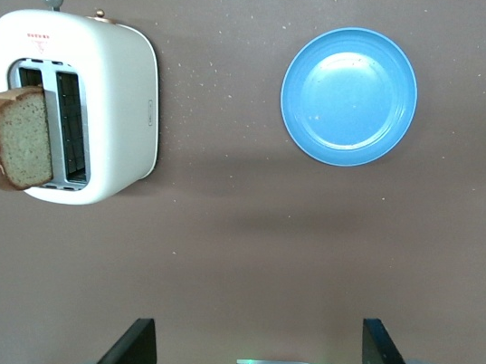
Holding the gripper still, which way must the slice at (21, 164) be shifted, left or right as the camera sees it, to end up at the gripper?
Right.

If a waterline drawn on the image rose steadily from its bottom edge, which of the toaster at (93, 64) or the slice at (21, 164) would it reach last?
The toaster.

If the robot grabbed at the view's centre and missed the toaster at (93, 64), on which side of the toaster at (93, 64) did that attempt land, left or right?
Right.

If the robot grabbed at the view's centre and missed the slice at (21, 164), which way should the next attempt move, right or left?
Left.

